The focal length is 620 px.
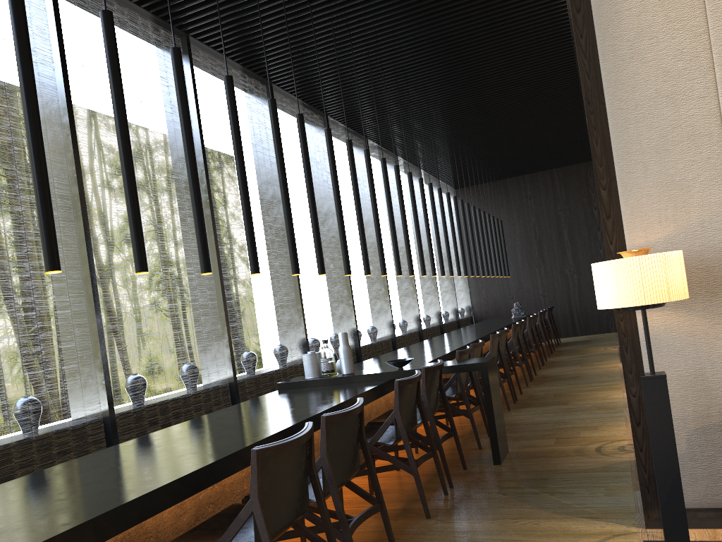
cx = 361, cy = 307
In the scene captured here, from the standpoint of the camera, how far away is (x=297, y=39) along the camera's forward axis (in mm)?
6007

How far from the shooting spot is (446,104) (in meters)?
8.70

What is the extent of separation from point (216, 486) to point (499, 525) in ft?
5.02

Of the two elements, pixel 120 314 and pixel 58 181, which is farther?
pixel 120 314

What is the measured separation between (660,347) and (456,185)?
12.3 m

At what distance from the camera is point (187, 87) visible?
5.62 metres

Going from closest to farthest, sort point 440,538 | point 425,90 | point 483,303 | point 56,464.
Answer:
point 440,538, point 56,464, point 425,90, point 483,303

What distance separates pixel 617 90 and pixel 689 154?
464 millimetres

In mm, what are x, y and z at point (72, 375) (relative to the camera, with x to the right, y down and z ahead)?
(-1861, 436, 4022)

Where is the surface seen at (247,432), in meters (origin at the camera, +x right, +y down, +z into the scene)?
(-0.61, 0.66, 3.33)

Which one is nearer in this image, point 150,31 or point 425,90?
point 150,31

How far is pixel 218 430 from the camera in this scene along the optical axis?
355cm

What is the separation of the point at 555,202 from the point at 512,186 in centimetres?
107

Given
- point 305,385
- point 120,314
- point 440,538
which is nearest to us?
point 440,538

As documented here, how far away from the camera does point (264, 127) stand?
7042 millimetres

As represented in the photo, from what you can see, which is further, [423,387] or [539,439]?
[539,439]

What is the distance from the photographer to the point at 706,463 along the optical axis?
297 cm

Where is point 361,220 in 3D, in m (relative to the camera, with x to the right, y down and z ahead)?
(0.00, -0.80, 5.74)

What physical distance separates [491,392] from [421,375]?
90cm

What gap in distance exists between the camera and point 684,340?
2.99 m

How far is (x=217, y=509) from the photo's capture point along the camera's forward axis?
126 inches

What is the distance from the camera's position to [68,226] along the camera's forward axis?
13.9ft

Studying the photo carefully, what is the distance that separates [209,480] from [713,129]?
2.77 meters
